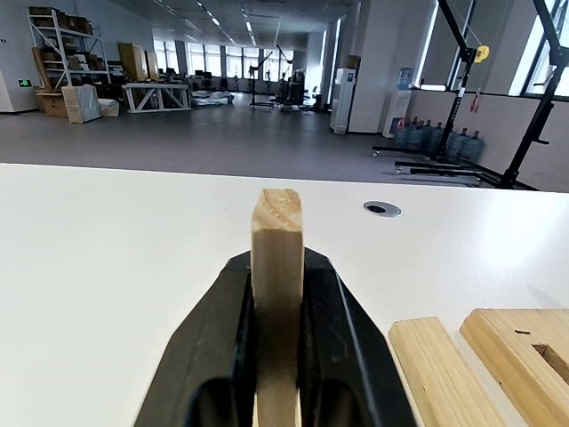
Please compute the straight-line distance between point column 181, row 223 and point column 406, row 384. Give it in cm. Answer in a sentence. Measured point to point, point column 181, row 223 and point column 406, row 384 are 29.1 centimetres apart.
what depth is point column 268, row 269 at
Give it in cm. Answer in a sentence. Point column 268, row 269 lies at roughly 6.3 centimetres from the camera.
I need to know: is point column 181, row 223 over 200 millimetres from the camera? Yes.
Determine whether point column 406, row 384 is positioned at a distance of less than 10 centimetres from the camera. No.
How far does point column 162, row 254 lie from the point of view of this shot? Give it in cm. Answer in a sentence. From the viewpoint of this photo, point column 162, row 254 is 28.4 centimetres away.
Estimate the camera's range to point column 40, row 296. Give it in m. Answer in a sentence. The estimated depth of point column 40, row 296 from the camera is 0.224 metres.
